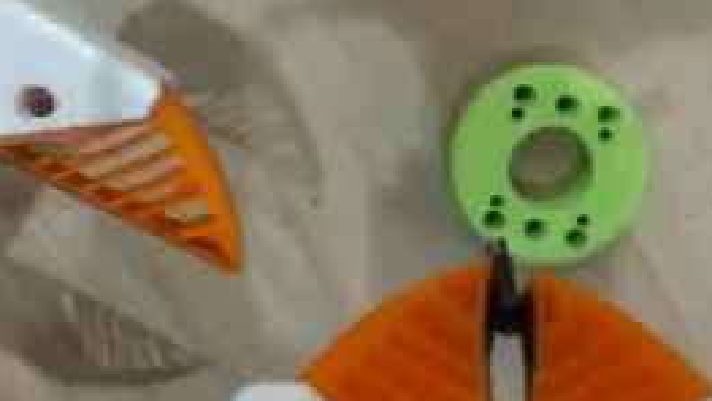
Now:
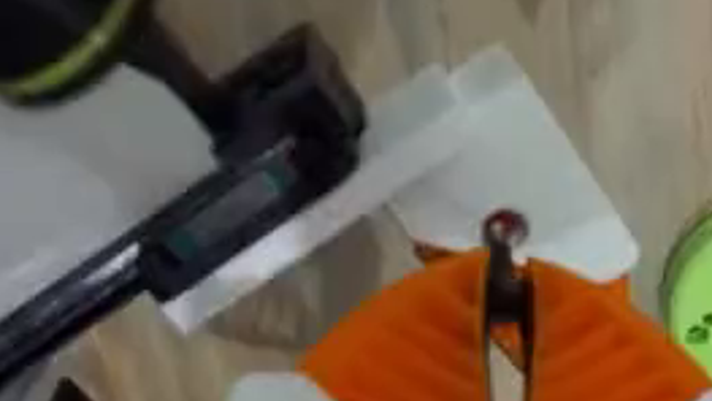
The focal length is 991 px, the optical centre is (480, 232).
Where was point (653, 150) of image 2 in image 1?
[380, 78]
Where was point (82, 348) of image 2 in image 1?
out of view
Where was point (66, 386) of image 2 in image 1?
out of view
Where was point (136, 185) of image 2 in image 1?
out of view
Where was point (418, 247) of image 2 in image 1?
out of view
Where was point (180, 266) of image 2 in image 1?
out of view
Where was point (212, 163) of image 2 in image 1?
out of view
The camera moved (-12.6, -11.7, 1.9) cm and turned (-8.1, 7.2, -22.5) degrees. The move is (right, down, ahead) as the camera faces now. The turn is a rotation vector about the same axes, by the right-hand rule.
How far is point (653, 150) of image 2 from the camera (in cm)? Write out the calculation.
Same point in image 1: (380, 78)
Lens distortion: small
With the camera's turn undone = (380, 78) rotated by (8.1, -7.2, 22.5) degrees = (348, -124)
Shift in x = 348 − 653 = -305 px
Pixels from centre = 348 − 480 = -132 px
Depth = (focal length × move right − pixels from centre × move ahead) / shift = (991 × (-12.6) − (-132) × 1.9) / (-305) = (-12486.6 − (-250.8)) / (-305) = -12235.8 / (-305) = 40.1 cm
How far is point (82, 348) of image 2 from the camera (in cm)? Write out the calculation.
Same point in image 1: out of view, so can't triangulate
Depth ≈ 41.6 cm
